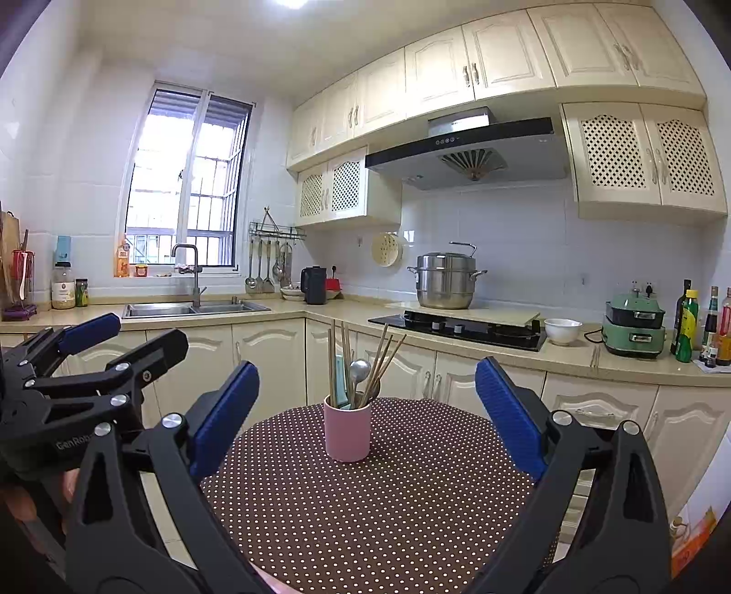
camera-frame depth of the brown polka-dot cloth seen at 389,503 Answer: 0.31 m.
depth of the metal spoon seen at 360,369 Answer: 0.48 m.
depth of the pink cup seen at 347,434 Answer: 0.41 m.
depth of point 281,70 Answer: 1.44 m.
